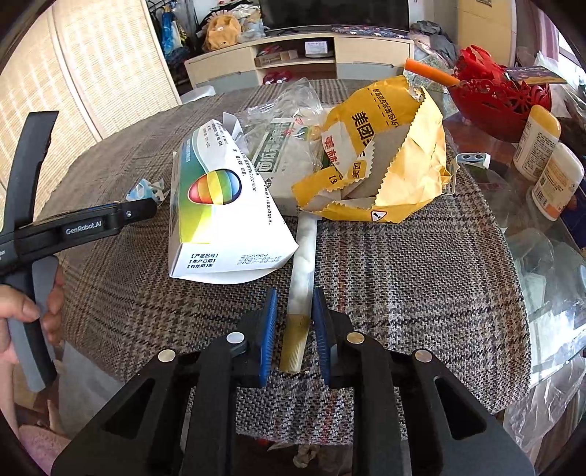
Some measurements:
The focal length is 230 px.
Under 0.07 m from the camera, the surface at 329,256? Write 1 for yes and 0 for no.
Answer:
0
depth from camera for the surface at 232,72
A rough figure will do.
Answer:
1.11 m
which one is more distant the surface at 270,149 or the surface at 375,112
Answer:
the surface at 270,149
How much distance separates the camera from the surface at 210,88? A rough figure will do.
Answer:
1.08 m
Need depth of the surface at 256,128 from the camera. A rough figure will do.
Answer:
0.17 m
